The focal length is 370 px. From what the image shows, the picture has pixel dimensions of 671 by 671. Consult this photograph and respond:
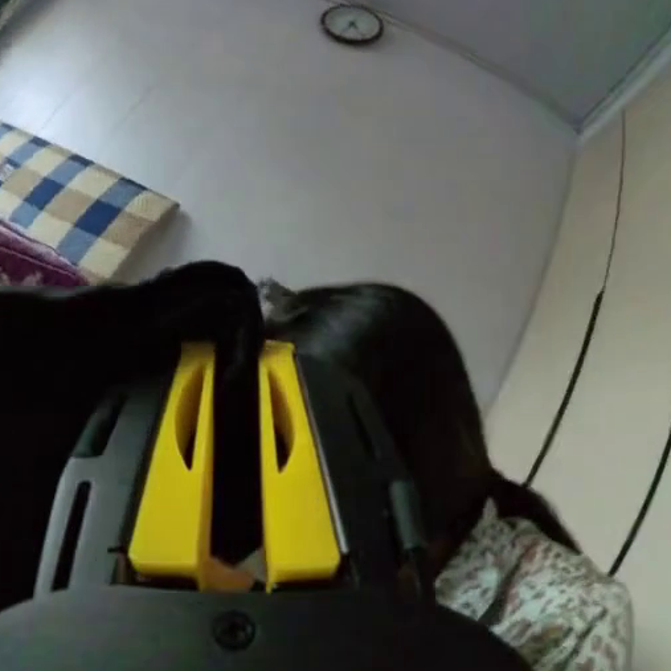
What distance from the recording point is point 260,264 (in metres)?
1.64

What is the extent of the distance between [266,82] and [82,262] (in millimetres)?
1374

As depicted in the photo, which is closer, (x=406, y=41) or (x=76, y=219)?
(x=76, y=219)

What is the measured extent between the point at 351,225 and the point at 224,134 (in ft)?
2.63

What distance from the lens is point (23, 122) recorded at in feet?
4.88

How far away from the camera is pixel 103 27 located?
5.504 ft

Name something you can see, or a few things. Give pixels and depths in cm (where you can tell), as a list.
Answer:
- wall clock (354, 25): 186.6 cm
- person (536, 605)
- patterned mat (68, 192): 140.8 cm

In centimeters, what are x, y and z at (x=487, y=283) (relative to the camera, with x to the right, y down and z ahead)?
(75.0, -24.7, 178.7)

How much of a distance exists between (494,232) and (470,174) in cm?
33.0

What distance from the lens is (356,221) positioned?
1726 millimetres

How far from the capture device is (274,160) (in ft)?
5.61

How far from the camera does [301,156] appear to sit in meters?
1.73

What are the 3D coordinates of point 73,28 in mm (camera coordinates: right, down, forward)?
(-1661, -2199, 1638)

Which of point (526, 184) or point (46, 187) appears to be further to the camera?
point (526, 184)

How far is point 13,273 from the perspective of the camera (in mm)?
879

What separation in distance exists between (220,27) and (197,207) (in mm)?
1336

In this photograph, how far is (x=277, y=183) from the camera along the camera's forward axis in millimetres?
1698
